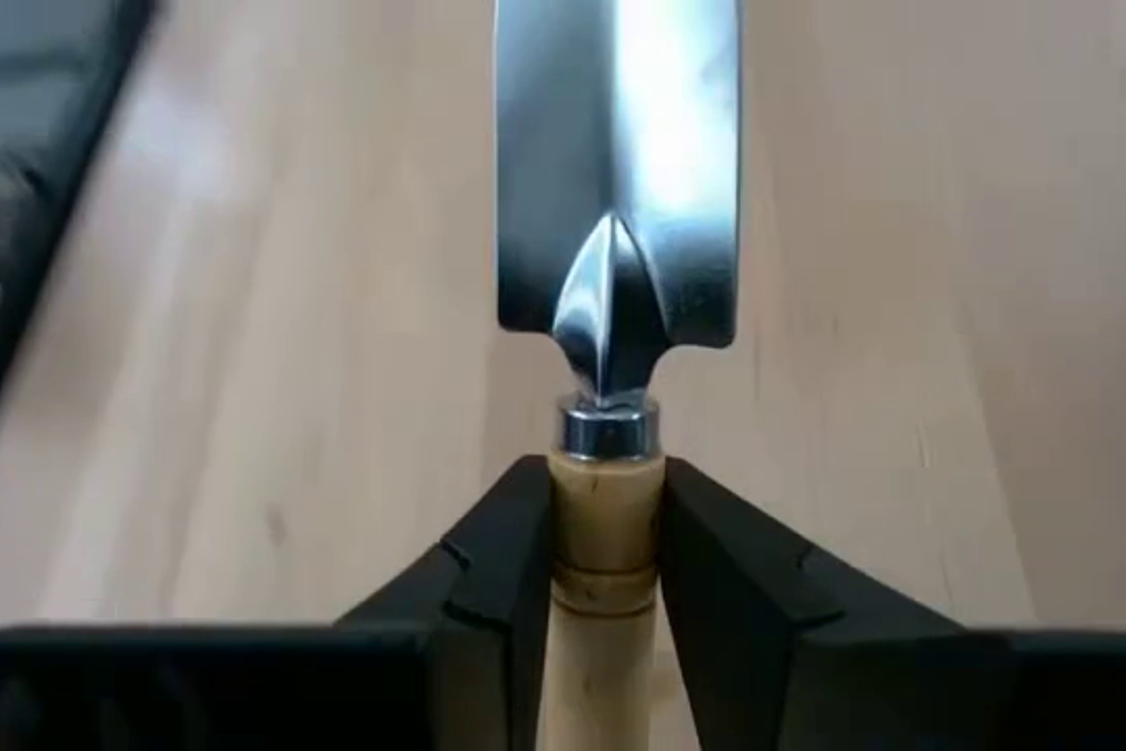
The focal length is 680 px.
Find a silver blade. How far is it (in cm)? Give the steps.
Position in the image: (616, 65)
Edges: (499, 203), (737, 203)
Apparent span = 737 - 499 = 238 px
Physical span ≈ 3.1 cm
Depth = focal length × physical span / apparent span = 680 × 3.1 / 238 = 8.9 cm
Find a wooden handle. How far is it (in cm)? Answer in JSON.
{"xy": [601, 624], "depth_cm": 9.3}
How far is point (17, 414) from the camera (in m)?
0.240
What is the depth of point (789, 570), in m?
0.068
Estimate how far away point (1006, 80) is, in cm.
22.4
